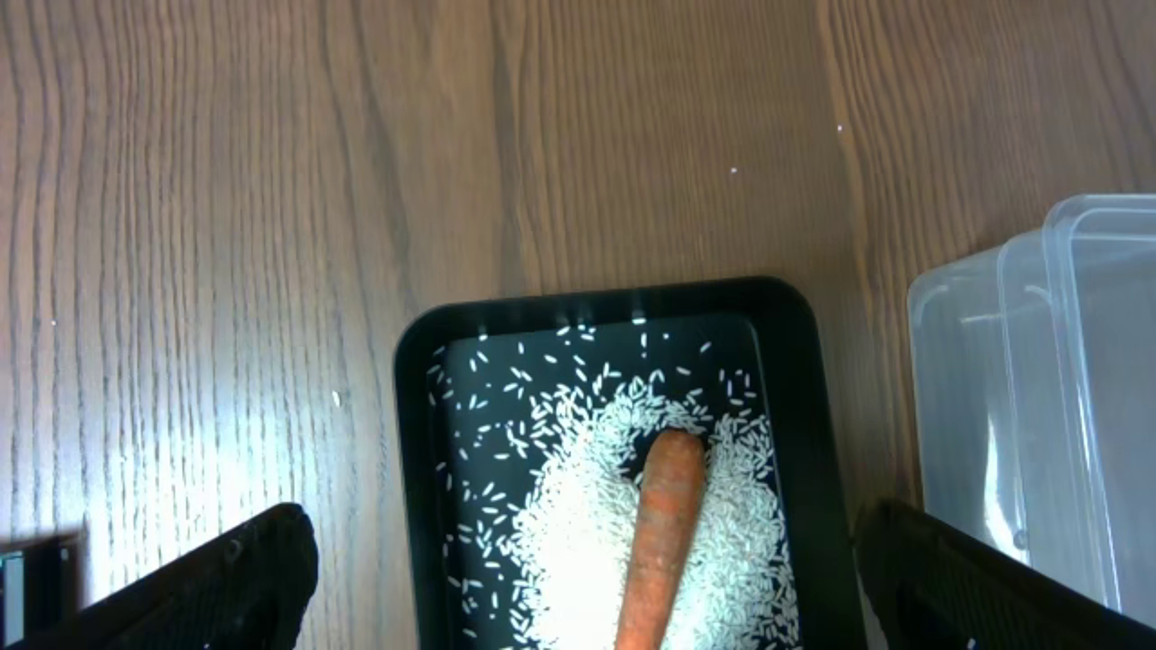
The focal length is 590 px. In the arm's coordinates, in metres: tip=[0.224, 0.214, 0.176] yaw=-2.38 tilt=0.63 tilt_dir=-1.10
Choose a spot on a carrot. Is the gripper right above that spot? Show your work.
Carrot: at (676, 459)
Where the gripper would land: (499, 452)
Gap right in the image: about 0.078 m
Gap up in the image: about -0.001 m
Image right, in the arm's axes = (cos(yaw), sin(yaw)) = (cos(-2.38), sin(-2.38)) = (-0.724, -0.690)
Image up, in the arm's axes = (-sin(yaw), cos(yaw)) = (0.690, -0.724)
Move = gap right * image right + gap up * image up = 0.078 * (-0.724, -0.690) + (-0.001) * (0.690, -0.724) = (-0.057, -0.053) m
New position = tip + move = (0.224, 0.214) + (-0.057, -0.053) = (0.167, 0.161) m
Length of the move = sqrt((-0.057)^2 + (-0.053)^2) = 0.078 m
Lined up (within 0.02 m)? 0.078 >= 0.02, so no
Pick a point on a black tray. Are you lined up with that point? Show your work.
Black tray: at (748, 315)
Where the gripper would land: (499, 452)
Gap right in the image: about 0.124 m
Gap up in the image: about 0.069 m
Image right, in the arm's axes = (cos(yaw), sin(yaw)) = (cos(-2.38), sin(-2.38)) = (-0.724, -0.690)
Image up, in the arm's axes = (-sin(yaw), cos(yaw)) = (0.690, -0.724)
Move = gap right * image right + gap up * image up = 0.124 * (-0.724, -0.690) + 0.069 * (0.690, -0.724) = (-0.042, -0.136) m
New position = tip + move = (0.224, 0.214) + (-0.042, -0.136) = (0.182, 0.078) m
Length of the move = sqrt((-0.042)^2 + (-0.136)^2) = 0.142 m
Lined up (within 0.02 m)? 0.142 >= 0.02, so no
